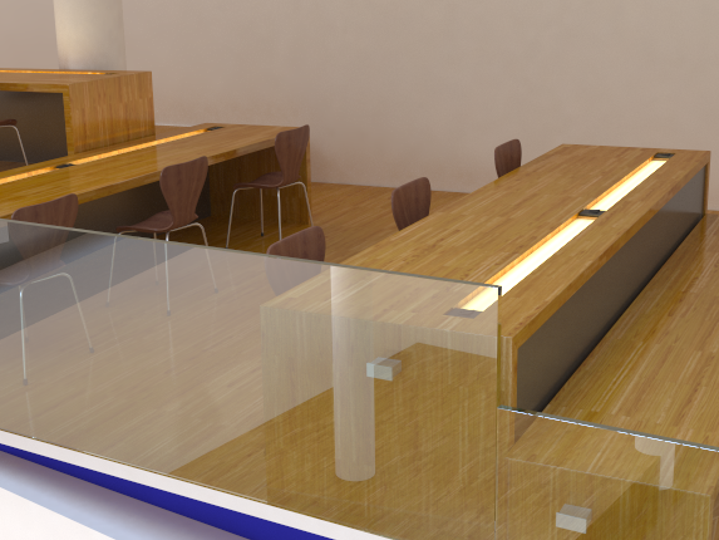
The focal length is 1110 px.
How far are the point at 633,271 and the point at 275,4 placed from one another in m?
4.60

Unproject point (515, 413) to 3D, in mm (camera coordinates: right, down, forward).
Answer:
(393, 363, 2841)

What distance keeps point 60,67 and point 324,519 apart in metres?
4.59

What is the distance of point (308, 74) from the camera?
26.8ft

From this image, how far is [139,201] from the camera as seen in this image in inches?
258

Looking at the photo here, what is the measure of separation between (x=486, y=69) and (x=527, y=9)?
49 cm

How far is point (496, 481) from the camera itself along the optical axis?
2.92 metres

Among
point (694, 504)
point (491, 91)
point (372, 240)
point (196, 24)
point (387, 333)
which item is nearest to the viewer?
point (694, 504)

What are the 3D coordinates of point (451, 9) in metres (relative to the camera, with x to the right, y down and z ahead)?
(0.62, -1.77, 7.56)

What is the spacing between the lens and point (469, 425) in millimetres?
2917

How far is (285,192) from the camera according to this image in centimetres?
697

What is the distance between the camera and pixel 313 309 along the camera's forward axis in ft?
10.1

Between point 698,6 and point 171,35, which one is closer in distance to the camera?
point 698,6

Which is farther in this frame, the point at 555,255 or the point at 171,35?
the point at 171,35

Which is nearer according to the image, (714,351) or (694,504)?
(694,504)

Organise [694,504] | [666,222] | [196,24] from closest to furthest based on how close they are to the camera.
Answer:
[694,504] < [666,222] < [196,24]

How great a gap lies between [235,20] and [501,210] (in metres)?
4.46

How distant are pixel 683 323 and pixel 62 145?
4378mm

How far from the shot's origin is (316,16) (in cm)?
801

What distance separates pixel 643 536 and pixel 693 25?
489 cm

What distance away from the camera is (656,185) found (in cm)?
486

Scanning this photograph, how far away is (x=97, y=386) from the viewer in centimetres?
359

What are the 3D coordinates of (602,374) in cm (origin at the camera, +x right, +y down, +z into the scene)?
(76, 33, 353)
